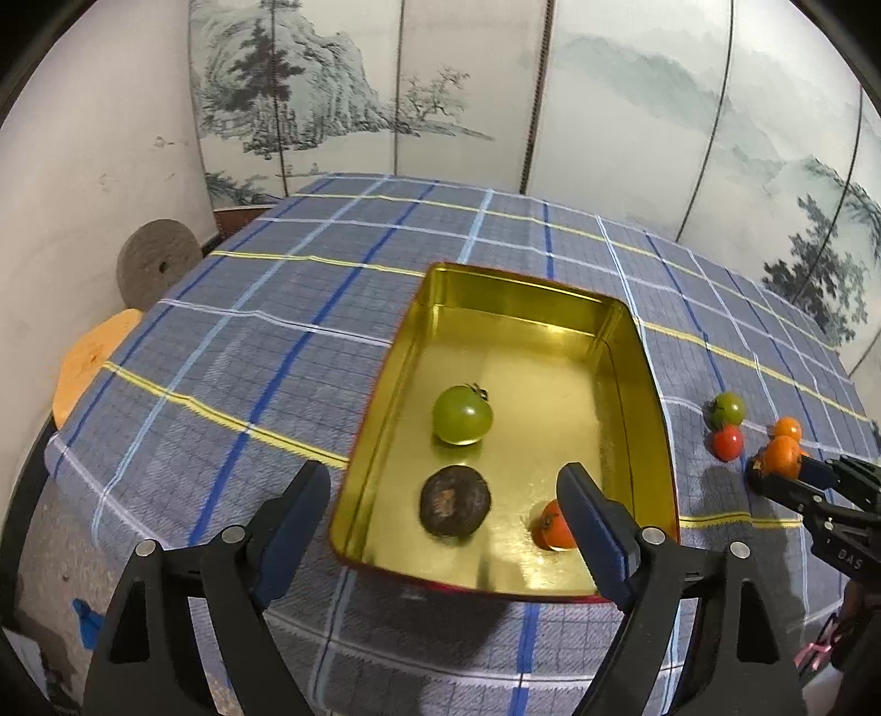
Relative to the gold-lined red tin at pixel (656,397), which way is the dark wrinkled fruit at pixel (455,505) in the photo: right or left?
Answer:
left
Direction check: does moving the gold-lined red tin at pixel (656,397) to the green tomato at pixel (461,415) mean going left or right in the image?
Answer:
left
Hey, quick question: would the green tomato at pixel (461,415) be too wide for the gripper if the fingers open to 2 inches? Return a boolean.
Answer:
False
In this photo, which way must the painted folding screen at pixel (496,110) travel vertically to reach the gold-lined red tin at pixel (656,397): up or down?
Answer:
down
